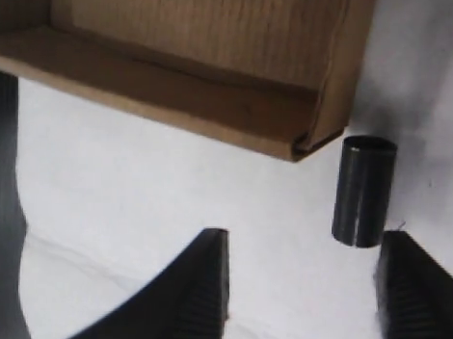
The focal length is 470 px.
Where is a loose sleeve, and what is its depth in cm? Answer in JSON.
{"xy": [362, 191], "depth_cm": 15.8}
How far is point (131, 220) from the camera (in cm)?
23.1
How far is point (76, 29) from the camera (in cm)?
21.7
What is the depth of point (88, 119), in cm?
23.0
